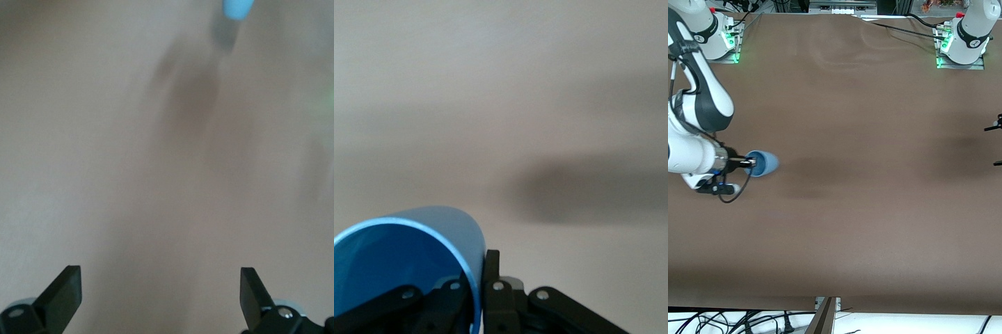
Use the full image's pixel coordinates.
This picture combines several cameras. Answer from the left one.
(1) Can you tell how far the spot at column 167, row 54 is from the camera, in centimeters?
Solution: 63.7
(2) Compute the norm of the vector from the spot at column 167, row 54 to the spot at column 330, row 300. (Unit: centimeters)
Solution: 66.9
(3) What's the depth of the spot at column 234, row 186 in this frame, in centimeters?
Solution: 58.2
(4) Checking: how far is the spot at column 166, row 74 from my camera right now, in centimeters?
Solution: 61.5
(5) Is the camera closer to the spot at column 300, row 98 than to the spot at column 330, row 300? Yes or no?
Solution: No.
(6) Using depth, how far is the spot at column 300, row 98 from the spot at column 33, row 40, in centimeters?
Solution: 68.4
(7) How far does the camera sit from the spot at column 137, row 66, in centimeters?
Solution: 59.5
